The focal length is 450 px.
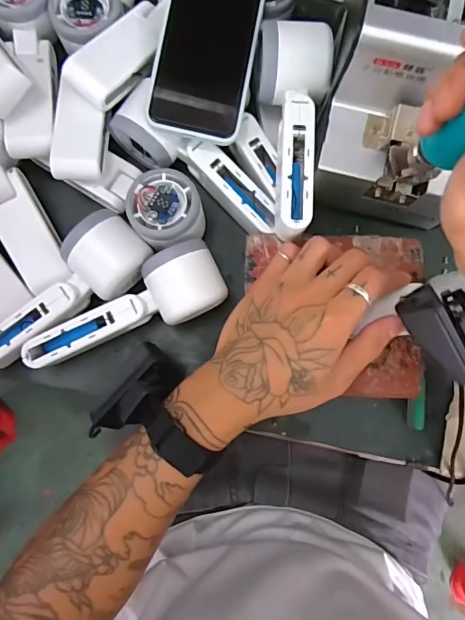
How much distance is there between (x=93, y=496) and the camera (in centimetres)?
32.0

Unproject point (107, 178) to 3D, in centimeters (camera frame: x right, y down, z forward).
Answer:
(-10.5, -11.0, 37.4)

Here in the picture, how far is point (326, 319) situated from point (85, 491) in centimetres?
21.2

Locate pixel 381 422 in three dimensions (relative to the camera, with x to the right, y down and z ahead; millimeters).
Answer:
(132, 100, 396)

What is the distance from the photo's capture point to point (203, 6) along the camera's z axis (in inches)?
21.04

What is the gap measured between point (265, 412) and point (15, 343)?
20.2 cm

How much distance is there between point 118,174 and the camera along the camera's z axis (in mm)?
377

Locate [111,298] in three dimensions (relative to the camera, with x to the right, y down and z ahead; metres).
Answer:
(-0.099, -0.009, 0.364)

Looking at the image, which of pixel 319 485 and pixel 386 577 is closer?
pixel 386 577

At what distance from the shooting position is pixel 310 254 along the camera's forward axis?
326 mm

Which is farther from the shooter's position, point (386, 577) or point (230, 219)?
point (386, 577)

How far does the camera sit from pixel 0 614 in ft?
0.976

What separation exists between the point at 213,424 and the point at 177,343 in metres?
0.104

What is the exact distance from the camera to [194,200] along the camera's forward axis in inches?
13.84

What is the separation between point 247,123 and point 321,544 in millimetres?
414

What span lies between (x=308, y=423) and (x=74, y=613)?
8.76 inches

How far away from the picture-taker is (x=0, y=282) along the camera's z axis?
14.36 inches

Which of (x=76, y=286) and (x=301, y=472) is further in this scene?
(x=301, y=472)

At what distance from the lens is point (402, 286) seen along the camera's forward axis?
0.331 metres

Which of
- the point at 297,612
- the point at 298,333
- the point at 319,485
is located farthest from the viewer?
the point at 319,485

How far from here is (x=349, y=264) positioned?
0.317m

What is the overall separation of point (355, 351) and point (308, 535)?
26.0 centimetres

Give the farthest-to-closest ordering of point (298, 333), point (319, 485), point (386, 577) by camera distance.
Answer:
point (319, 485), point (386, 577), point (298, 333)
